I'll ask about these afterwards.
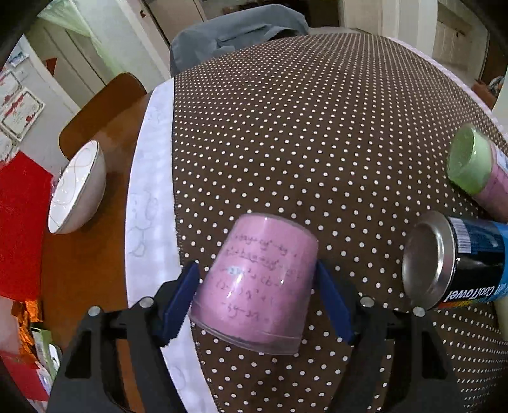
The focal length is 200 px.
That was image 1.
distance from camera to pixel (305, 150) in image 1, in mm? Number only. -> 173
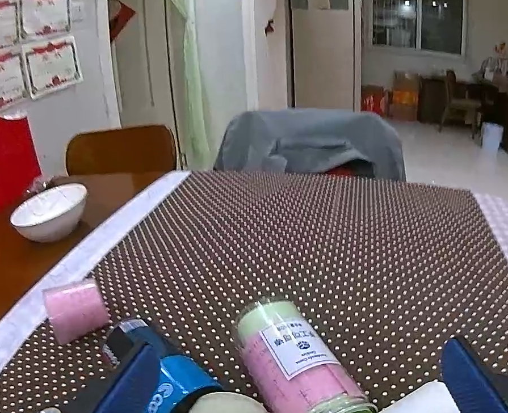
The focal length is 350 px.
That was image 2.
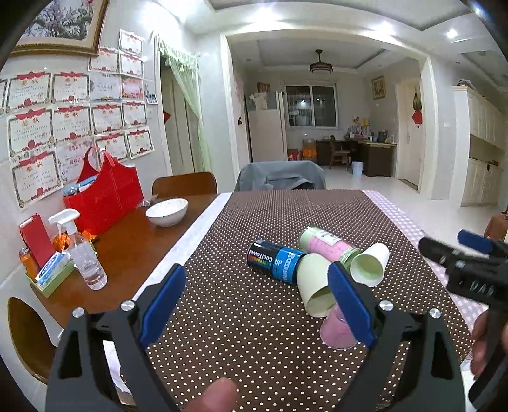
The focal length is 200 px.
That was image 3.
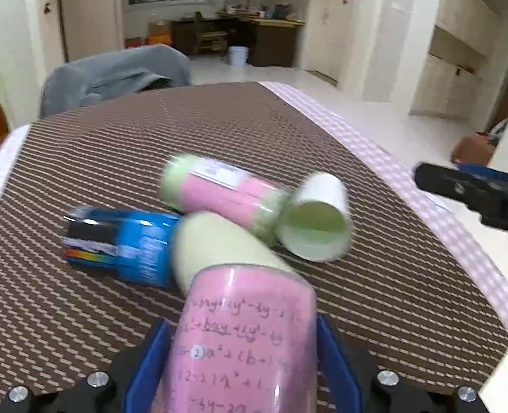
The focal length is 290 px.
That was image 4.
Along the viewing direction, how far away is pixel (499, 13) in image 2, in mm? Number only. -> 3426
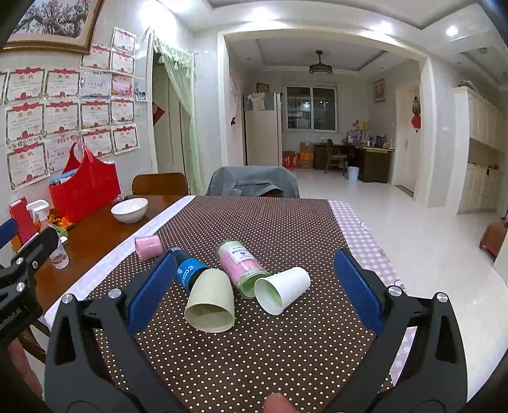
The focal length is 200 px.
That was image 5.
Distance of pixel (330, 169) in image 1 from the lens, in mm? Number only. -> 159
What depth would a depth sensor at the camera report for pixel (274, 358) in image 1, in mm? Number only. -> 110
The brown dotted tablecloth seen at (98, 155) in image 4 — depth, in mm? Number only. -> 421
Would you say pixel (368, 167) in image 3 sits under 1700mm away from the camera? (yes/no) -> no
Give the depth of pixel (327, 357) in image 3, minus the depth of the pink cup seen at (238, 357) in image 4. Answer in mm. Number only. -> 127
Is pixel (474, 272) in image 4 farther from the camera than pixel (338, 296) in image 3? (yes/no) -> yes
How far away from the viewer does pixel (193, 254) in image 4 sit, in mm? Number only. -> 211
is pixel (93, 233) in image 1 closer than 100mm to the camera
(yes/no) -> no
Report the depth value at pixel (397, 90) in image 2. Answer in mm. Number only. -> 4311
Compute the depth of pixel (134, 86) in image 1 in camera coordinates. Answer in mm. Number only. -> 421
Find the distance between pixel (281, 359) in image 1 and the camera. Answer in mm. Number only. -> 109
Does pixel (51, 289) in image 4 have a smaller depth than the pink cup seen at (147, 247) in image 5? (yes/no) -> yes
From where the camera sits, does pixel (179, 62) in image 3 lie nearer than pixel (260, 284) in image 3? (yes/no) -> no
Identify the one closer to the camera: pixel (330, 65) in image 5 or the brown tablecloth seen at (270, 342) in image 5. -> brown tablecloth seen at (270, 342) in image 5
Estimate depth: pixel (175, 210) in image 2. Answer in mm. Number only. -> 629
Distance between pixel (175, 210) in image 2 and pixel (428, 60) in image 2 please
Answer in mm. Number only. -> 4808
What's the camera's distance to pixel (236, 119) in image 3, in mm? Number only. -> 2439
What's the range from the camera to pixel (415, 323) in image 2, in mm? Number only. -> 329
